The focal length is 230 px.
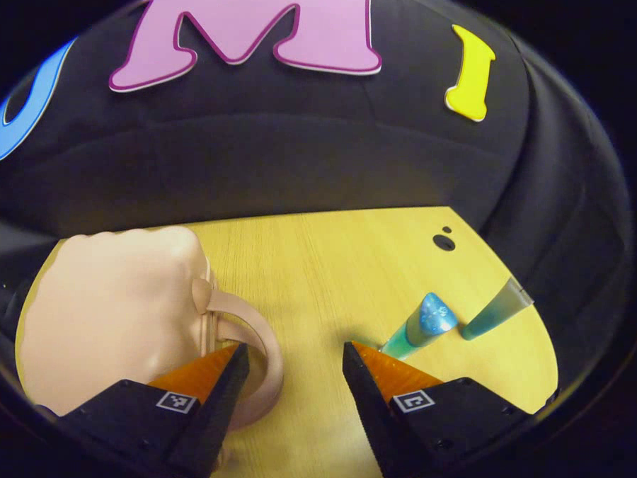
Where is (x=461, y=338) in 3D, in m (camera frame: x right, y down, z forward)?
(0.228, 0.171, 0.268)

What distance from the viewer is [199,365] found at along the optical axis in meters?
0.096

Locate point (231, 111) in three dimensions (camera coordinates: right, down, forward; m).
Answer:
(-0.107, -0.189, 0.234)

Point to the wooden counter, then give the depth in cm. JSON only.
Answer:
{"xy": [324, 268], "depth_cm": 37.3}

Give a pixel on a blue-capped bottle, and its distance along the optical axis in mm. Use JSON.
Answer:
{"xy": [420, 328], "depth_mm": 158}

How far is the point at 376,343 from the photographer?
26.7 centimetres

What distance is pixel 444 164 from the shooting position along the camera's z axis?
0.410 m

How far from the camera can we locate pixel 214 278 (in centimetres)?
25.8

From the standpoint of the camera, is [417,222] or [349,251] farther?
[417,222]

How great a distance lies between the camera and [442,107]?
287 millimetres

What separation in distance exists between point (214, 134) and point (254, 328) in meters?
0.279

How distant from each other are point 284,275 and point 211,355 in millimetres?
242

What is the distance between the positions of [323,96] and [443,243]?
0.405 metres

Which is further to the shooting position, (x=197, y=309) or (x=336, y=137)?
(x=336, y=137)

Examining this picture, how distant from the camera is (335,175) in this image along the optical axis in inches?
15.41

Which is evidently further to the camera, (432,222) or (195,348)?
(432,222)

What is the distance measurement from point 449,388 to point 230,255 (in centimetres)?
37.7

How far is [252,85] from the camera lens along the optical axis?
211mm

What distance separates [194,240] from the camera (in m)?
0.219

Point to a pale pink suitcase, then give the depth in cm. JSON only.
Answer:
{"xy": [112, 317], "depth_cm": 10.6}

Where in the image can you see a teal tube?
(490, 314)
